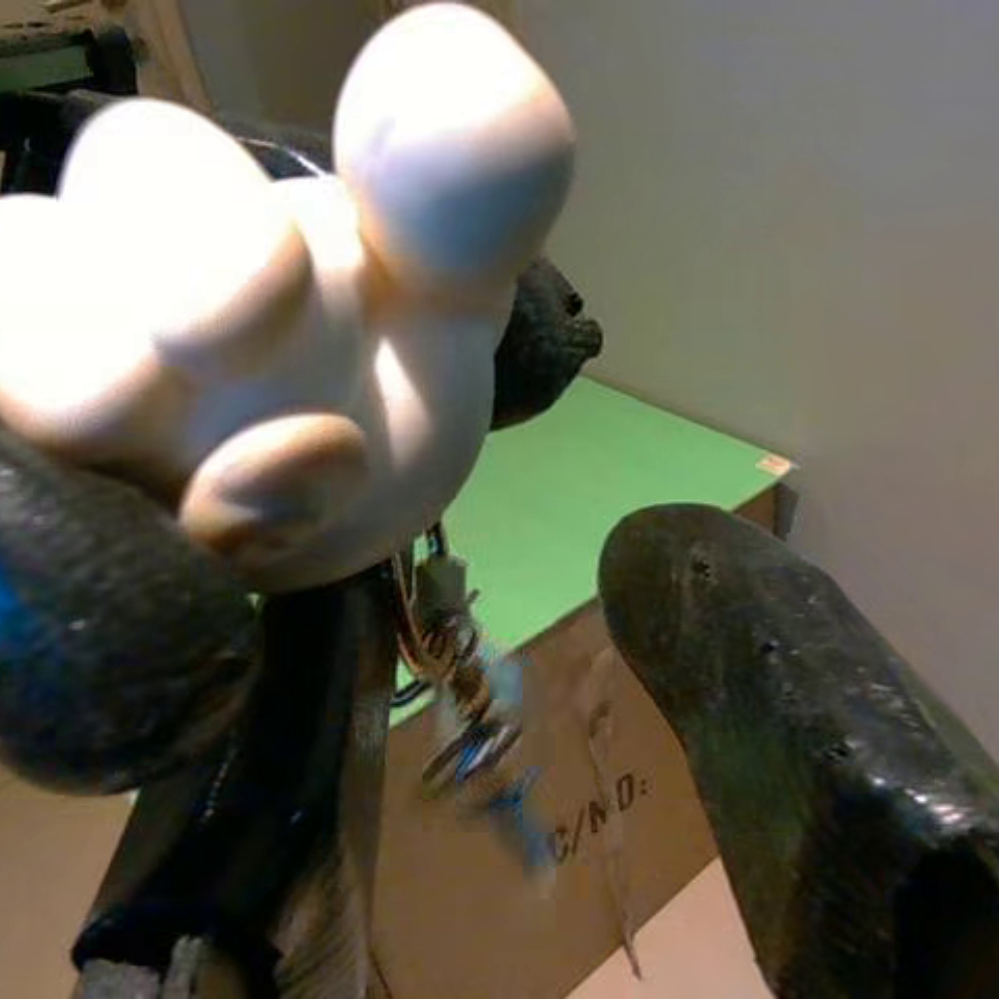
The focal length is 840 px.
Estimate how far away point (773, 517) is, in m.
0.749
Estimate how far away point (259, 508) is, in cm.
6.3
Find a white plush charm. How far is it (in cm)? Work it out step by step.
Pixel: (157, 331)
Opposite edges: (77, 461), (557, 95)
Size in pixels = √((557 − 77)² + (461 − 95)²) = 604 px
Physical size ≈ 4.5 cm
Distance = focal length × physical size / size in pixels = 840 × 4.5 / 604 = 6.3 cm
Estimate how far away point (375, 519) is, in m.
0.072
